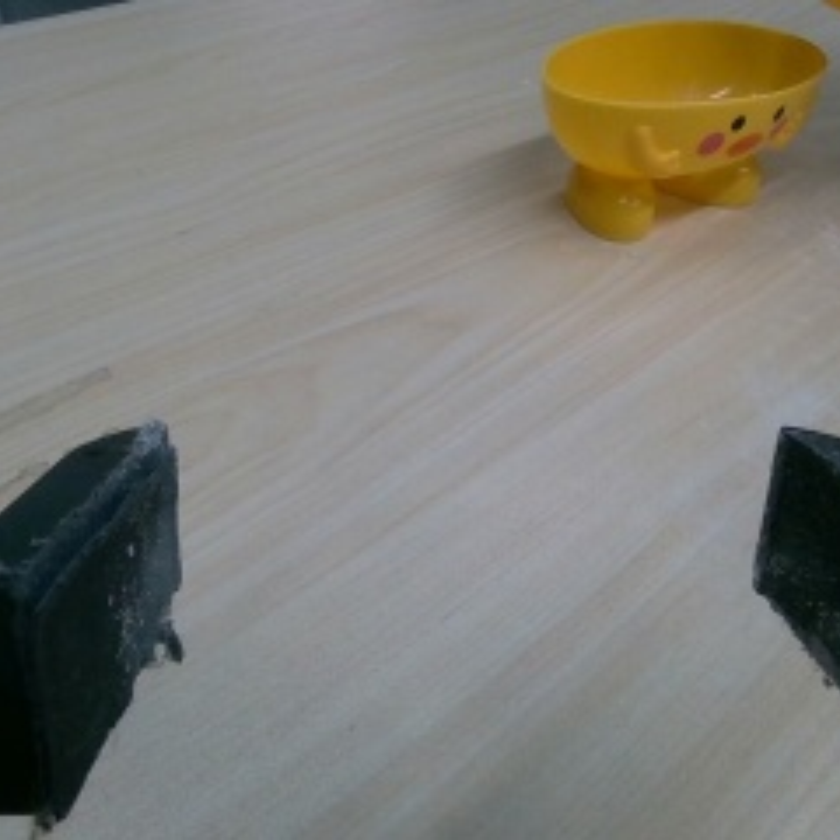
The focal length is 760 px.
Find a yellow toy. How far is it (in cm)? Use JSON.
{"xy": [673, 113], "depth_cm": 26.4}
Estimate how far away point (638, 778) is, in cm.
16.5
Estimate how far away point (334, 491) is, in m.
0.215
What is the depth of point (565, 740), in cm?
17.0
